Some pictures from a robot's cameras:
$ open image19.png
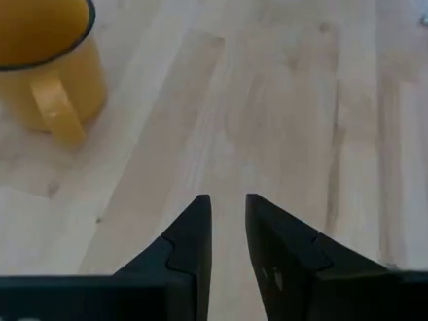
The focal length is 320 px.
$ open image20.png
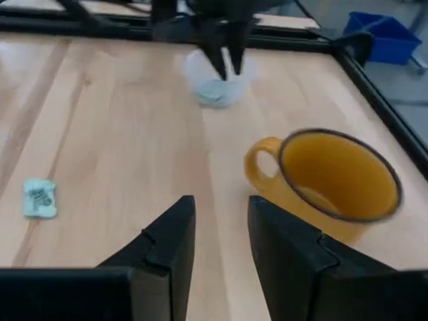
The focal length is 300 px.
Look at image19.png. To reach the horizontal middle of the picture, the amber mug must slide right.
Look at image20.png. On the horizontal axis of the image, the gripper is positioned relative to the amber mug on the left.
